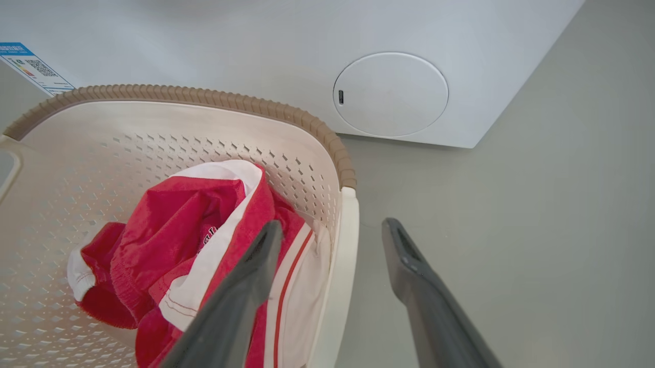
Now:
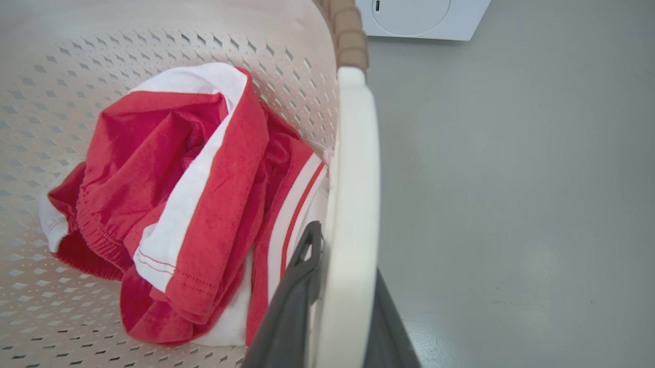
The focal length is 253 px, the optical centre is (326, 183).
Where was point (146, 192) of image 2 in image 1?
[173, 251]
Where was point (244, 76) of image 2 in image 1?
[260, 170]
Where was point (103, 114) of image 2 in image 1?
[148, 191]
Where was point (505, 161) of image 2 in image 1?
[443, 228]
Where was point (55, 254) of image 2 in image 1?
[79, 303]
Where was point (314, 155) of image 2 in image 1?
[305, 224]
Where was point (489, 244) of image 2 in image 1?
hidden
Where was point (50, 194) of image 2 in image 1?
[82, 250]
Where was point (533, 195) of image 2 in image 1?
[464, 254]
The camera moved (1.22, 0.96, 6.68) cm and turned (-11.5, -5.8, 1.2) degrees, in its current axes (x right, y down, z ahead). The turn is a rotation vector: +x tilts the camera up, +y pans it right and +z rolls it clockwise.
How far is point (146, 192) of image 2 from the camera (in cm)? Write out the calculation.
Same point in image 1: (173, 251)
Lens distortion: small
Without the rotation = (173, 251) rotated by (11.5, 5.8, -1.2) degrees = (211, 199)
Disparity in x = 211 - 146 = 65 px
Pixels from centre = 211 - 326 = -115 px
Depth = (focal length * move right - pixels from centre * move ahead) / disparity = (253 * 1.22 - (-115) * 6.68) / 65 = (308.66 - (-768.2)) / 65 = 1076.86 / 65 = 16.6 cm
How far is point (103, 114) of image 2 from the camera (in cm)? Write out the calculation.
Same point in image 1: (148, 191)
Lens distortion: too large to triangulate
Estimated depth ≈ 15.1 cm
